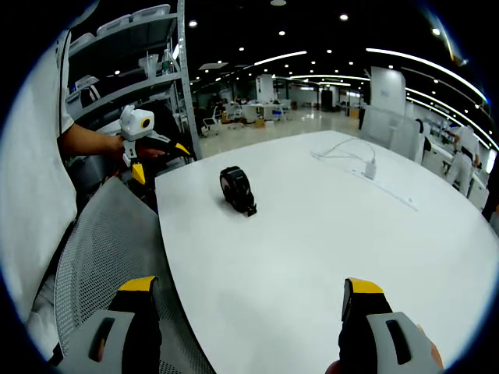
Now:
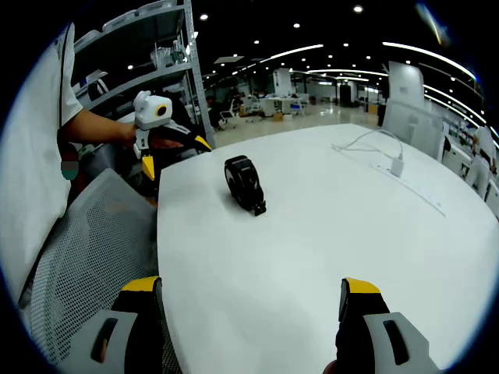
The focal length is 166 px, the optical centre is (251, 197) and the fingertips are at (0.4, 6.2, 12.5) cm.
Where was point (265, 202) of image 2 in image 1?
[255, 205]
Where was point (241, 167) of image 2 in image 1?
[236, 176]
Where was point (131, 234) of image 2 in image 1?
[140, 237]
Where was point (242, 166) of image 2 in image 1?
[236, 175]
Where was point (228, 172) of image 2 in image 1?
[223, 180]
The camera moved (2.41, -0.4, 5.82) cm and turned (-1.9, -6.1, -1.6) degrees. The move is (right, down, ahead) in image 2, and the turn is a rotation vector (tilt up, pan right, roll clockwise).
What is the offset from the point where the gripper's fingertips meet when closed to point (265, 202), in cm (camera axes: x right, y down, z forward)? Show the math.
Match in image 1: (255, 205)
Lens distortion: small
With the camera's turn undone = (255, 205) rotated by (1.9, 6.1, 1.6) degrees = (273, 200)
Disparity in x = 273 - 265 = 8 px, too small to triangulate
Depth by eye ≈ 29.8 cm
Right of the camera = (x - centre x) · depth / focal length = (265 - 251) · 29.8 / 166 = 2.5 cm
Down from the camera = (y - centre y) · depth / focal length = (202 - 197) · 29.8 / 166 = 0.9 cm
Offset = (right, down, depth) - fingertips = (2.5, 0.9, 29.8) - (0.4, 6.2, 12.5) = (2.1, -5.3, 17.3) cm
Between the fingers? no
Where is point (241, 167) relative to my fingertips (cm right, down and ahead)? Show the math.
Match in image 1: (236, 176)
Lens distortion: small
With the camera's turn undone = (236, 176) rotated by (1.9, 6.1, 1.6) degrees = (254, 170)
Disparity in x = 254 - 241 = 13 px
Pixels from centre = 254 - 251 = 3 px
Depth = (focal length · move right - pixels from centre · move ahead) / disparity = (166 · 2.41 - 3 · 5.82) / 13 = (400.06 - 17.46) / 13 = 382.6 / 13 = 29.4 cm
Right of the camera ≈ -1.8 cm
Down from the camera ≈ -5.5 cm
Offset = (right, down, depth) - fingertips = (-1.8, -5.5, 29.4) - (0.4, 6.2, 12.5) = (-2.2, -11.7, 16.9) cm
Between the fingers? no
